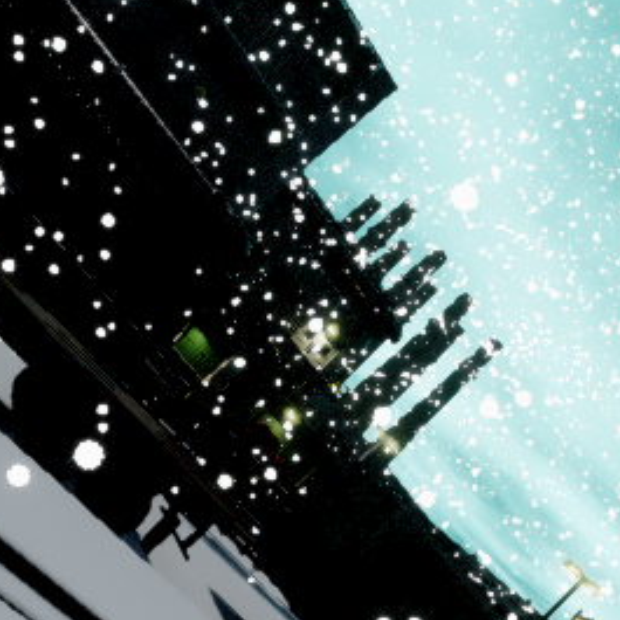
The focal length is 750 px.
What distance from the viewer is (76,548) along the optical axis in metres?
8.05

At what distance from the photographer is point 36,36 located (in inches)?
747

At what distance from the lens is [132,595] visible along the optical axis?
8.45 metres

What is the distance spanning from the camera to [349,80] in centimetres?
2784

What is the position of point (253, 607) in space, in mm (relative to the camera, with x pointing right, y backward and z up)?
(-1369, -17763, -7207)

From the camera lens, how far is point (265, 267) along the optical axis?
4486 cm

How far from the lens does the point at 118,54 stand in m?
24.6

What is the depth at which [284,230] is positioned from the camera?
1781 inches

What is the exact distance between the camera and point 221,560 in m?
18.2

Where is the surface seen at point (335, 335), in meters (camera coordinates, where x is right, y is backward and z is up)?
(1.61, -47.86, -1.73)

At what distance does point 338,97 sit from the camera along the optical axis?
2778cm

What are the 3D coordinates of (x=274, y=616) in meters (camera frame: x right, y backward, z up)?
(-0.92, -18.95, -7.93)
